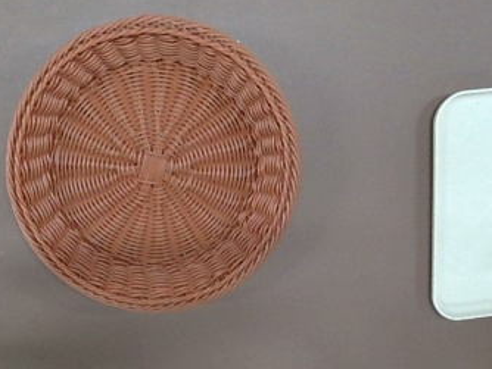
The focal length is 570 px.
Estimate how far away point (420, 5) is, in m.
0.601
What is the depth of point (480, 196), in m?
0.653
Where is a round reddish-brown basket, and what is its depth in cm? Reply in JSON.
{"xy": [152, 147], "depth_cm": 60.5}
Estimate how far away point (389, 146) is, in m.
0.636
